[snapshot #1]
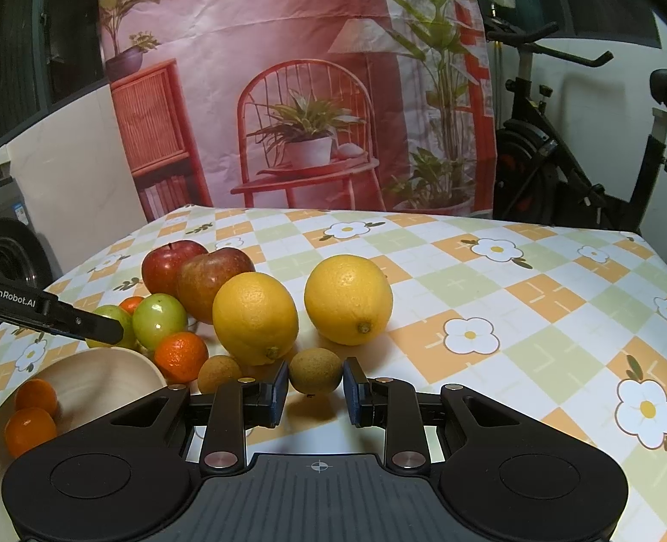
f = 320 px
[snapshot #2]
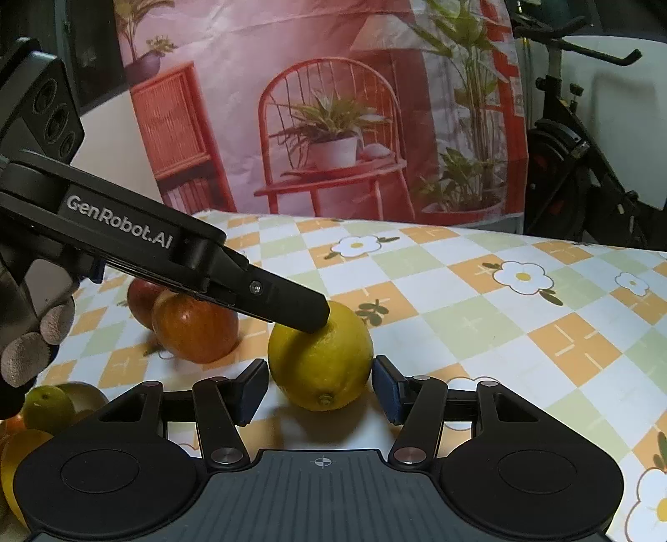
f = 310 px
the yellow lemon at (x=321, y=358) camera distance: 4.9 in
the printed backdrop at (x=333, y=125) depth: 31.2 in
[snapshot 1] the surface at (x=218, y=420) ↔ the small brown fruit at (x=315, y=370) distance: 2.7 in
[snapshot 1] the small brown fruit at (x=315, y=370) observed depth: 5.2 in
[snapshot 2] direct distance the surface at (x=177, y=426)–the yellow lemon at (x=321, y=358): 4.4 in
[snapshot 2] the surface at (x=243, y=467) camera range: 2.2 in
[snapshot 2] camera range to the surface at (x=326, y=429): 6.2 in
